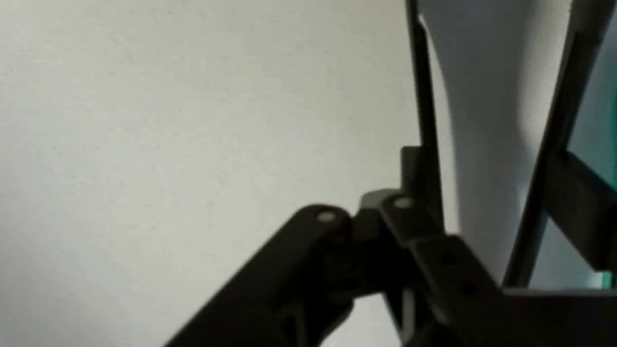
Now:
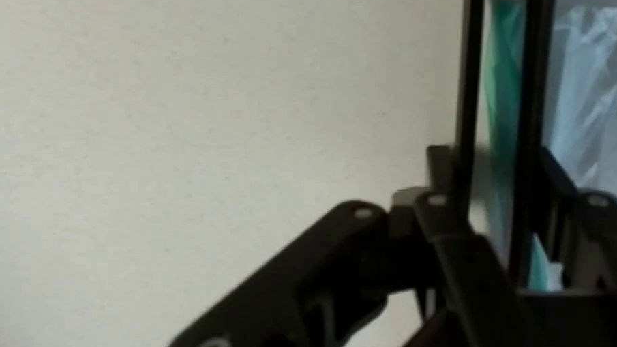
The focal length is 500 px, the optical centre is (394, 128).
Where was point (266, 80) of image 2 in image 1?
[378, 133]
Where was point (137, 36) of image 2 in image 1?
[270, 94]
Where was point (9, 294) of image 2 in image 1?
[138, 310]
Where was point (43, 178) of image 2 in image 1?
[178, 212]
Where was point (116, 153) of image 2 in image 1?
[243, 192]
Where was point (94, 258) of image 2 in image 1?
[215, 281]
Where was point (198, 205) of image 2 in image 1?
hidden
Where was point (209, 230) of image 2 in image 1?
hidden
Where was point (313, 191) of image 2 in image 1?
hidden
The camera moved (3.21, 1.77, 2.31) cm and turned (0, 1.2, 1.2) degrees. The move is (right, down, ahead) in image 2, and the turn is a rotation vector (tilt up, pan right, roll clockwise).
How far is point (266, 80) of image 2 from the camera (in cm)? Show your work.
Match in image 1: (378, 133)
Lens distortion: small
Without the rotation = (378, 133) rotated by (0, -1.2, -1.2) degrees = (368, 133)
Shift in x = 368 − 266 = 102 px
Pixels from centre = 368 − 394 = -26 px
Depth = (focal length × move right − pixels from centre × move ahead) / shift = (500 × 3.21 − (-26) × 2.31) / 102 = (1605 − (-60.06)) / 102 = 1665.06 / 102 = 16.3 cm
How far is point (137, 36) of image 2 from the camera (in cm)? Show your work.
Match in image 1: (270, 94)
Lens distortion: small
Without the rotation = (270, 94) rotated by (0, -1.2, -1.2) degrees = (258, 97)
Shift in x = 258 − 137 = 121 px
Pixels from centre = 258 − 394 = -136 px
Depth = (focal length × move right − pixels from centre × move ahead) / shift = (500 × 3.21 − (-136) × 2.31) / 121 = (1605 − (-314.16)) / 121 = 1919.16 / 121 = 15.9 cm
